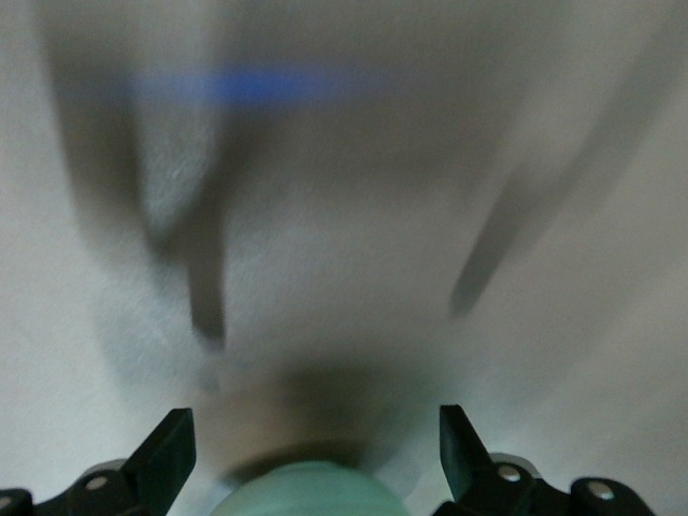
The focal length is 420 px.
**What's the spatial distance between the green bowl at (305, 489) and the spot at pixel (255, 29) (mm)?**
193

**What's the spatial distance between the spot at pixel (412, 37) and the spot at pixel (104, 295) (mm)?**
122

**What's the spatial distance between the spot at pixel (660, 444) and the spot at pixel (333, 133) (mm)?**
312

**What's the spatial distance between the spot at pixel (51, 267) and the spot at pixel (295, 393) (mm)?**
109

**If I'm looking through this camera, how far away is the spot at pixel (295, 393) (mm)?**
189

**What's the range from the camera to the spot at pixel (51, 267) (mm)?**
127

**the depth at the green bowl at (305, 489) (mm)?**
198

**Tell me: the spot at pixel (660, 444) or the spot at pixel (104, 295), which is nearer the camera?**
spot at pixel (104, 295)

